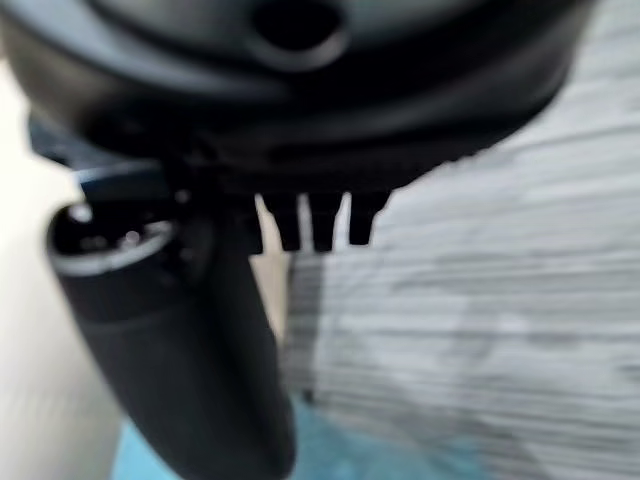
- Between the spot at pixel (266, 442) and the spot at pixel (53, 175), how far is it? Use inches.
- 9.4 inches
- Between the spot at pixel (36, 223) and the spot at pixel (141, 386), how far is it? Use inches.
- 8.1 inches
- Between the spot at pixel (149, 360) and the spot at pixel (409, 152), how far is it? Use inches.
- 2.7 inches
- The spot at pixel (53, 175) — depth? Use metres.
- 0.213 metres
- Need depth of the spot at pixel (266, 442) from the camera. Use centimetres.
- 9.0 centimetres
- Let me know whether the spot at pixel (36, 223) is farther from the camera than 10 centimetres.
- yes
